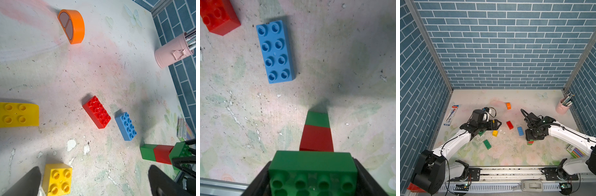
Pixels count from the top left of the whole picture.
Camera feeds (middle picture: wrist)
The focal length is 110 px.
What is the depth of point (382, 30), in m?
0.136
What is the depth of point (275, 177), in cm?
7.3
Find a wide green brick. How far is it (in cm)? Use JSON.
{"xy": [312, 162], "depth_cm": 7.8}
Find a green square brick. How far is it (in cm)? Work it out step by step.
Location: (318, 118)
Opposite edges: (306, 117), (329, 120)
Size in pixels = √((329 - 306)² + (120 - 117)²) = 23 px
Physical size ≈ 3.1 cm
Distance from the camera = focal length · physical size / size in pixels = 110 · 3.1 / 23 = 14.8 cm
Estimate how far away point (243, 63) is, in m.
0.161
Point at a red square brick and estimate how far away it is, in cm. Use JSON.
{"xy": [316, 138], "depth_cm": 11.7}
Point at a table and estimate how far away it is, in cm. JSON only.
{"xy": [389, 59], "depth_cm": 14.4}
